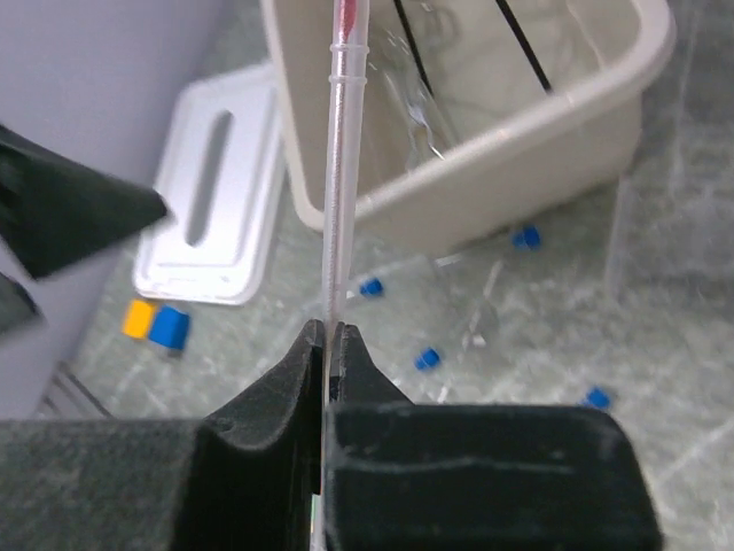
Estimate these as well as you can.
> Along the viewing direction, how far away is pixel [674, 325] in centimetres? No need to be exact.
approximately 31cm
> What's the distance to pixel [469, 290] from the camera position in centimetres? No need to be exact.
approximately 39cm
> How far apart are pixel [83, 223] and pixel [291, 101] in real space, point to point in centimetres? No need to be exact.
approximately 18cm
